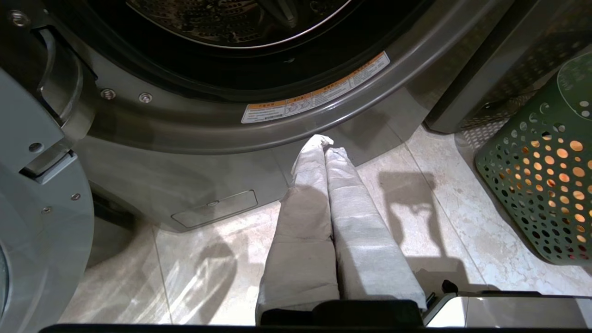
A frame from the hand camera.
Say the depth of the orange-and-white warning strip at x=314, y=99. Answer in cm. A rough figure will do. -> 46
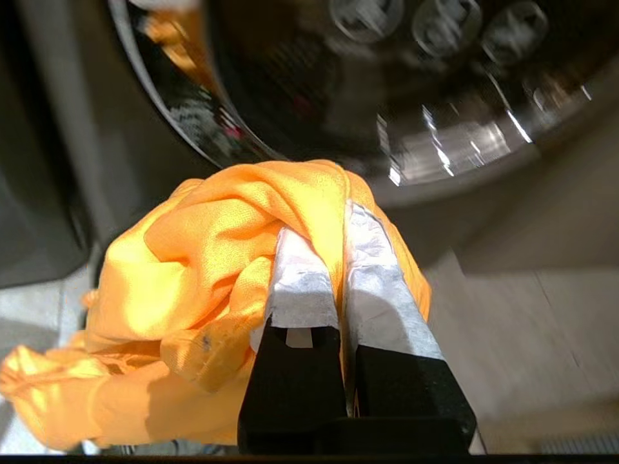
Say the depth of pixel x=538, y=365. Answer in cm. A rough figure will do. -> 87
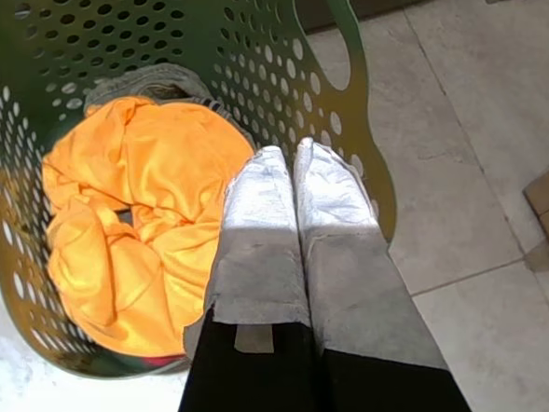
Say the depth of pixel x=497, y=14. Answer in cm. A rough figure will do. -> 92
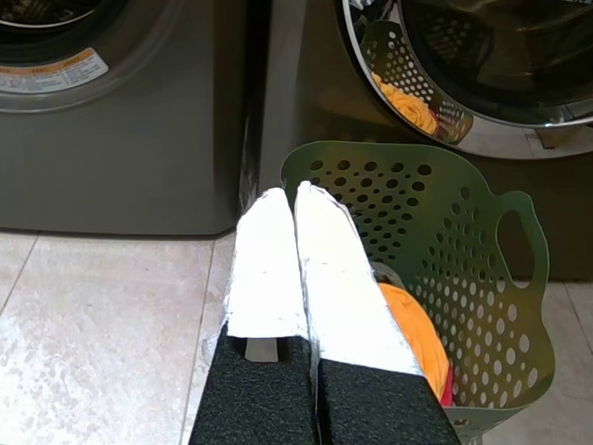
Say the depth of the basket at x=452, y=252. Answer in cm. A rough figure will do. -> 76
